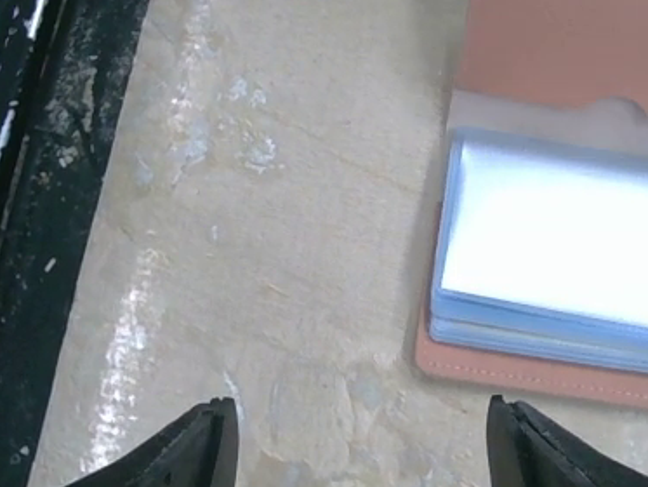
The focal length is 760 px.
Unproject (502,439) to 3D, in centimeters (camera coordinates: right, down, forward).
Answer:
(3.1, 3.3, 12.7)

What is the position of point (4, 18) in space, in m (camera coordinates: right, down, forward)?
(-0.114, -0.081, 0.277)

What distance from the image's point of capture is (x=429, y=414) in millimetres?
250

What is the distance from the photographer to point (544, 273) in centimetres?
24.2

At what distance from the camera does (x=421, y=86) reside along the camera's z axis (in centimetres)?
26.6

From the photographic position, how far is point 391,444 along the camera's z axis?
0.249m

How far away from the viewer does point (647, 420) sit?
0.800 ft

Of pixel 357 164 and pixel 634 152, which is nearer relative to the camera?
pixel 634 152

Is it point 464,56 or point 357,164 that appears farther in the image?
point 357,164

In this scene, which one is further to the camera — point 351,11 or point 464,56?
point 351,11

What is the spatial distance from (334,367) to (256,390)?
0.027m

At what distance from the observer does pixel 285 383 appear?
255 mm

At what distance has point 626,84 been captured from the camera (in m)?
0.232

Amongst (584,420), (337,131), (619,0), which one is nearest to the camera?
(619,0)

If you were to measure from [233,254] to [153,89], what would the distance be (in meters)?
0.067

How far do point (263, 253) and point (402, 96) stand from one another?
0.073 metres

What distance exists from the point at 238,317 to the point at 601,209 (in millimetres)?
127

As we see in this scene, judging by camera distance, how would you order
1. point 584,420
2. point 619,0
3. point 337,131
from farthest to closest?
point 337,131 > point 584,420 > point 619,0

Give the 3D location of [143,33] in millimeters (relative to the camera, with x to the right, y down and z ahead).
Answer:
(-65, -76, 277)

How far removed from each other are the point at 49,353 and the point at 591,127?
19.7cm

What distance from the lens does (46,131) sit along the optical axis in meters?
0.276

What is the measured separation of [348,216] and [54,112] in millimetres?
113

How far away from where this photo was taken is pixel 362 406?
0.826 ft
